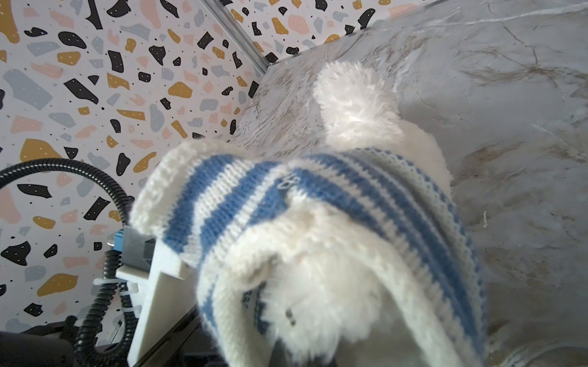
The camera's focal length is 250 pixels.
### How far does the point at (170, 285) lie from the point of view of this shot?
about 168 millimeters

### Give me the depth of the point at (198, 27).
about 708 millimeters

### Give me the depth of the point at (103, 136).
about 585 millimeters

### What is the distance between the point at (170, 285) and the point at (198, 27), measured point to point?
about 743 millimeters

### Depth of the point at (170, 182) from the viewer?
about 92 millimeters

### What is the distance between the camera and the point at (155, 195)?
about 91 millimeters

